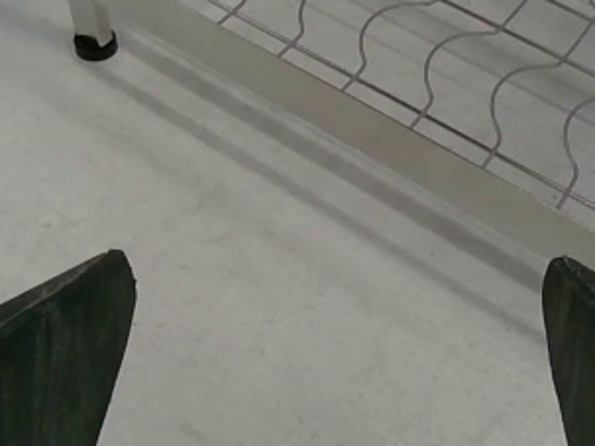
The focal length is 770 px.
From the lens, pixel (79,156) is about 39.8 cm away.
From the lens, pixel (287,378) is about 33.0 cm away.
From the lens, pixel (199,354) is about 33.5 cm away.
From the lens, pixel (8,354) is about 10.4 cm away.
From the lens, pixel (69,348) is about 12.5 cm away.
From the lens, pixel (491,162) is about 40.2 cm away.
